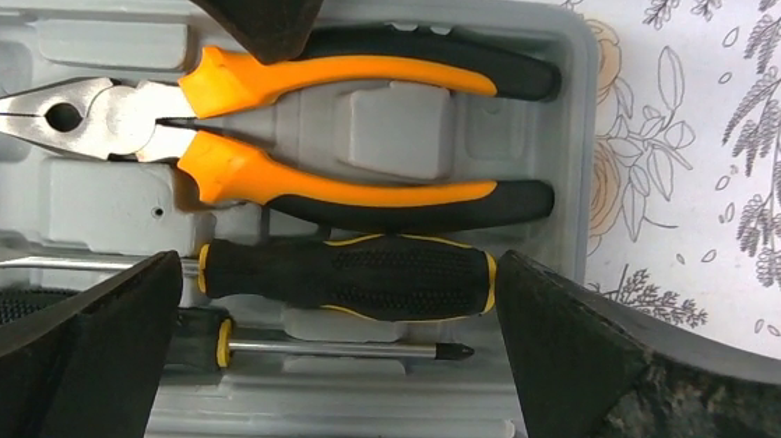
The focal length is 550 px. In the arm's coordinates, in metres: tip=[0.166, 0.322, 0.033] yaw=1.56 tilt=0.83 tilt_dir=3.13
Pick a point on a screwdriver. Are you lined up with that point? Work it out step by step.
Screwdriver: at (384, 276)
Where the gripper would land if lowered vertically: (336, 262)
Offset right in the image ≈ 0.013 m
Offset up in the image ≈ -0.004 m
Image right, in the arm's axes = (cos(yaw), sin(yaw)) = (cos(1.56), sin(1.56)) = (0.011, 1.000)
Image up, in the arm's axes = (-sin(yaw), cos(yaw)) = (-1.000, 0.011)
Move = offset right * image right + offset up * image up = 0.013 * (0.011, 1.000) + (-0.004) * (-1.000, 0.011) = (0.004, 0.013) m
New position = tip + move = (0.166, 0.322) + (0.004, 0.013) = (0.170, 0.335) m
Length of the move = sqrt(0.004^2 + 0.013^2) = 0.014 m
Lined up (within 0.02 m)? 0.014 < 0.02, so yes
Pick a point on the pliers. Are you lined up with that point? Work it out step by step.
Pliers: at (102, 119)
Where the gripper would land if lowered vertically: (336, 262)
Offset right in the image ≈ -0.067 m
Offset up in the image ≈ 0.040 m
Image right, in the arm's axes = (cos(yaw), sin(yaw)) = (cos(1.56), sin(1.56)) = (0.011, 1.000)
Image up, in the arm's axes = (-sin(yaw), cos(yaw)) = (-1.000, 0.011)
Move = offset right * image right + offset up * image up = -0.067 * (0.011, 1.000) + 0.040 * (-1.000, 0.011) = (-0.041, -0.067) m
New position = tip + move = (0.166, 0.322) + (-0.041, -0.067) = (0.125, 0.255) m
Length of the move = sqrt((-0.041)^2 + (-0.067)^2) = 0.079 m
Lined up (within 0.02 m)? 0.079 >= 0.02, so no
